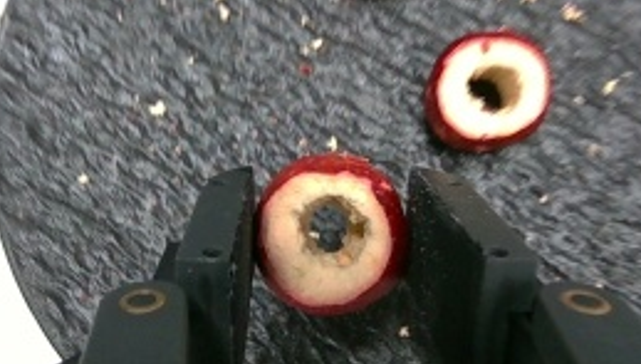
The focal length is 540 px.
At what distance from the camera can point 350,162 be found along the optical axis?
0.286ft

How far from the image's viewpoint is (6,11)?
0.15 metres

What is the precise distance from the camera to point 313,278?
84 millimetres

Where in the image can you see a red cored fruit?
(332, 234)

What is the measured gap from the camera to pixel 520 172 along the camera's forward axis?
0.477 ft

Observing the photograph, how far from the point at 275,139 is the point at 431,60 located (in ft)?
0.16

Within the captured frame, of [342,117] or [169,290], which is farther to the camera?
[342,117]

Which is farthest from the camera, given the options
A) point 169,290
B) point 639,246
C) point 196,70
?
point 196,70

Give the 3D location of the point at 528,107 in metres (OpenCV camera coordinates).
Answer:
(0.049, -0.018, 0.129)

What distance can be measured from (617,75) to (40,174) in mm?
159

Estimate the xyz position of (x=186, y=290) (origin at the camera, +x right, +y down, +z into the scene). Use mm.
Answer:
(-17, 14, 69)

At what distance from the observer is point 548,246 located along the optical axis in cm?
14.1

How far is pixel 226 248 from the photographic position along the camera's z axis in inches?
2.79

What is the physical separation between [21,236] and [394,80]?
113 mm

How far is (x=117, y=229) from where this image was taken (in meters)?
0.15

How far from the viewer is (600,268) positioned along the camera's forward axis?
13.7 cm

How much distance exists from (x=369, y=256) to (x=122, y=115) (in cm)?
10.1

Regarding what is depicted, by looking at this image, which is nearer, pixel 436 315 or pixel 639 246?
pixel 436 315
